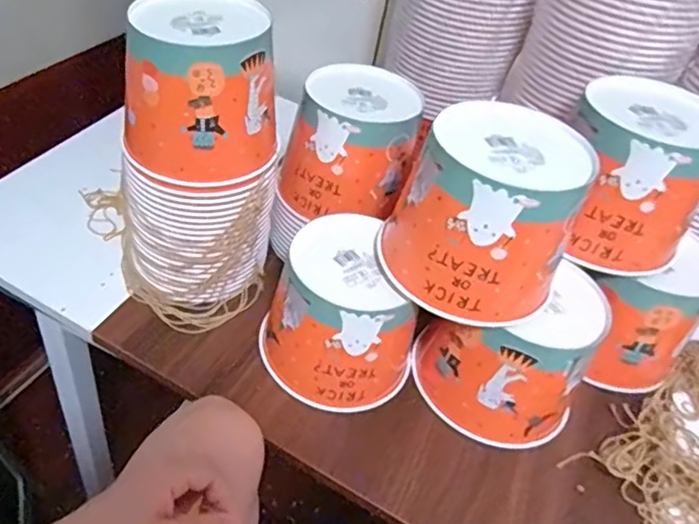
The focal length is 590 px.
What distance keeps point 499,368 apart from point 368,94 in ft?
1.055

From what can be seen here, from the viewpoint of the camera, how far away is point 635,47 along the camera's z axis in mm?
640

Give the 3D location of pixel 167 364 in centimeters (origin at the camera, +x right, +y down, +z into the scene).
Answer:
(-19.3, 10.8, 60.3)

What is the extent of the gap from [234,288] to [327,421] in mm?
185

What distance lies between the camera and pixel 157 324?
2.076 ft

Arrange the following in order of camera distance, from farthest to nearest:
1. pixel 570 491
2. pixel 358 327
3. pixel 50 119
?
pixel 50 119 > pixel 570 491 > pixel 358 327

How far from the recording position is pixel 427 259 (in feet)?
1.684

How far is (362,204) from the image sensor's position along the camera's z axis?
65.2 centimetres

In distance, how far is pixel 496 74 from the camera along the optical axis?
74.8 centimetres

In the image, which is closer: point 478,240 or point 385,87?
point 478,240

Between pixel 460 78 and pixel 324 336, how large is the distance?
400 mm

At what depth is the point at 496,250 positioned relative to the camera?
48.6cm

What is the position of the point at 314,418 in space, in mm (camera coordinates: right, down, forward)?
(-36, 155, 587)

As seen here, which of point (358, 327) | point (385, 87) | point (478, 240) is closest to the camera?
point (478, 240)

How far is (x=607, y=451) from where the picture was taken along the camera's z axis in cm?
62.1

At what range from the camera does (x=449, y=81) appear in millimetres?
762

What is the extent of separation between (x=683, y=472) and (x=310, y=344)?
0.369 meters

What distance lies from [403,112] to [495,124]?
135mm

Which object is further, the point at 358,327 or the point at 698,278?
the point at 698,278

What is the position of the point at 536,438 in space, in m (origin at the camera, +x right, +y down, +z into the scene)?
(0.179, 0.171, 0.614)

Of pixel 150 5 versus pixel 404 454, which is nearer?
pixel 150 5

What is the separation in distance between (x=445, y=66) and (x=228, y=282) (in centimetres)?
38.4

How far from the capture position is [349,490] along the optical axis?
546 mm
